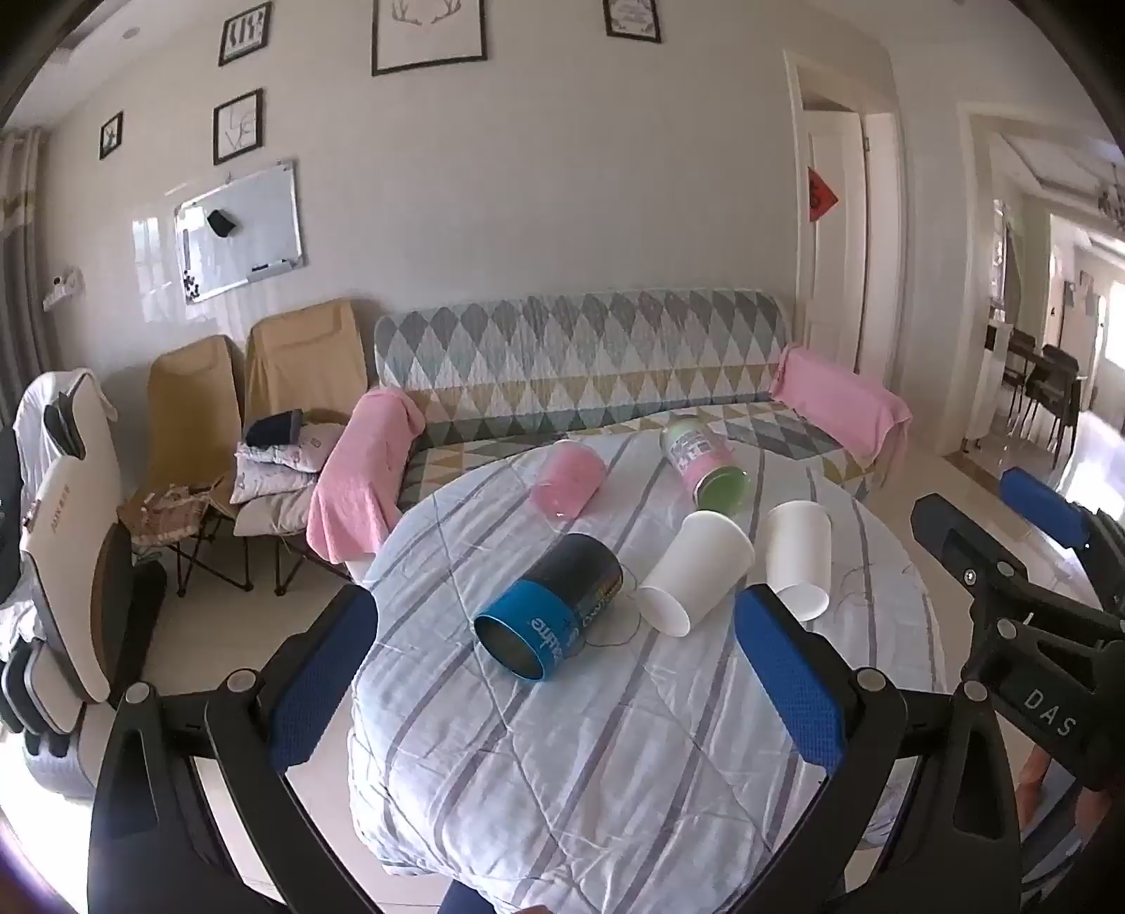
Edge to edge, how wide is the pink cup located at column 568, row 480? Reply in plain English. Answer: The real width of the pink cup located at column 568, row 480 is roughly 6 cm.
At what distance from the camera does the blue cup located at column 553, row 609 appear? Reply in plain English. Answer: The camera sees the blue cup located at column 553, row 609 at a depth of 28 cm.
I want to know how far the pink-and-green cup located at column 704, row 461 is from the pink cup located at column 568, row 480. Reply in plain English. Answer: The 3D distance between the pink-and-green cup located at column 704, row 461 and the pink cup located at column 568, row 480 comes to 14 cm.
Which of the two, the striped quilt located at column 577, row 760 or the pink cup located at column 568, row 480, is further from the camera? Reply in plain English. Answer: Of the striped quilt and the pink cup located at column 568, row 480, the more remote from the camera is the pink cup.
